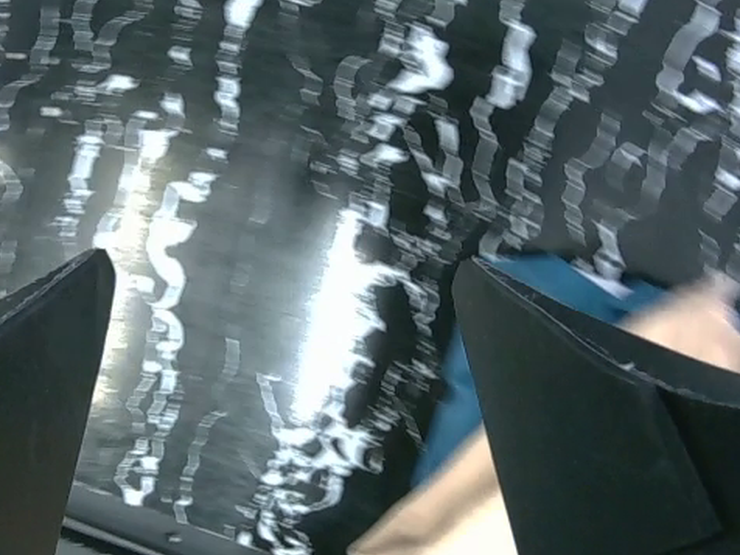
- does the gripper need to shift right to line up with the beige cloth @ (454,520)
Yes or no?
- Yes.
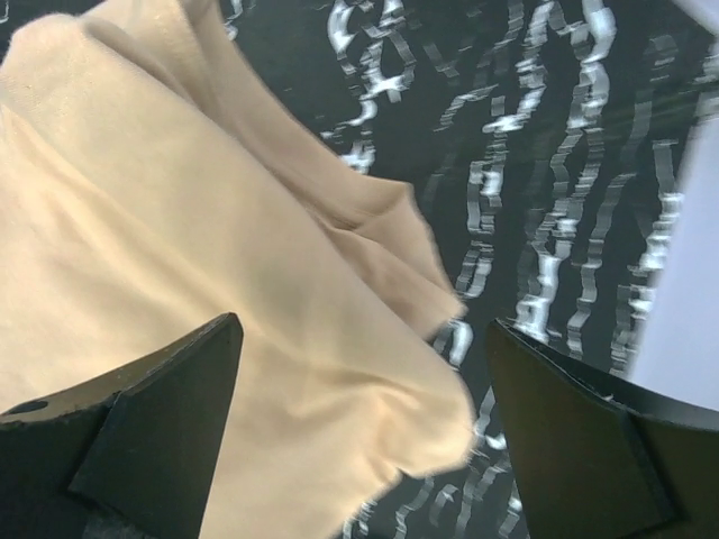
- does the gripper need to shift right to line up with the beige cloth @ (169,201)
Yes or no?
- No.
